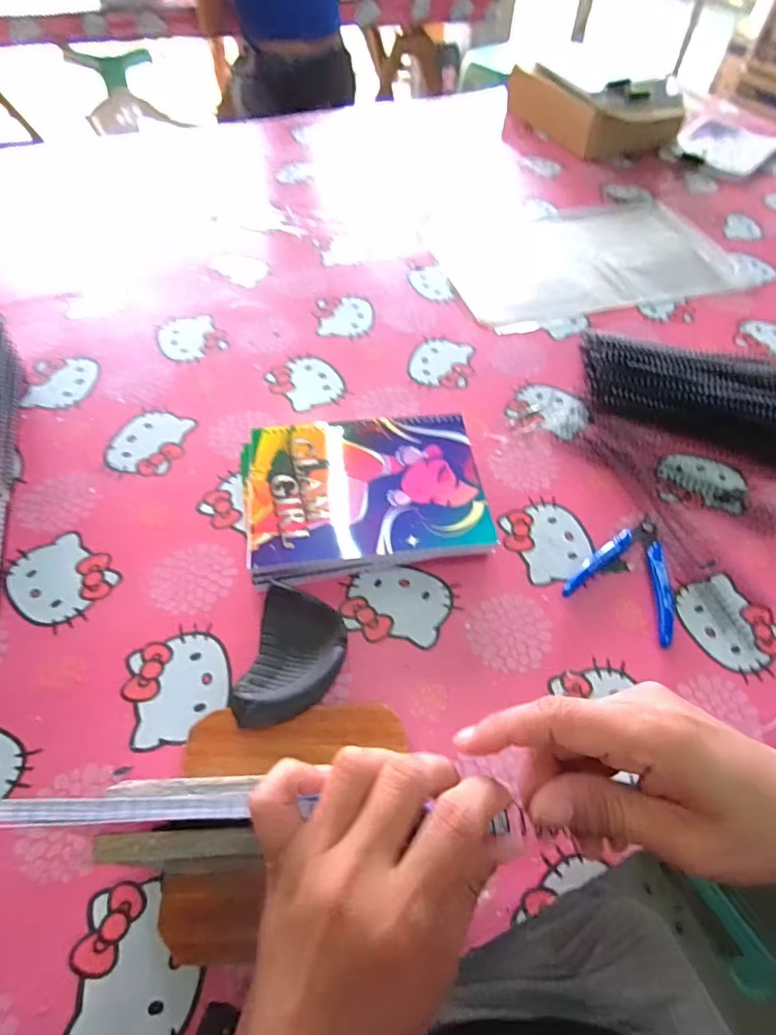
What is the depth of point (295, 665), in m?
0.37
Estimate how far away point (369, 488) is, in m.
0.46
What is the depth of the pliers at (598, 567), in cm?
44.5
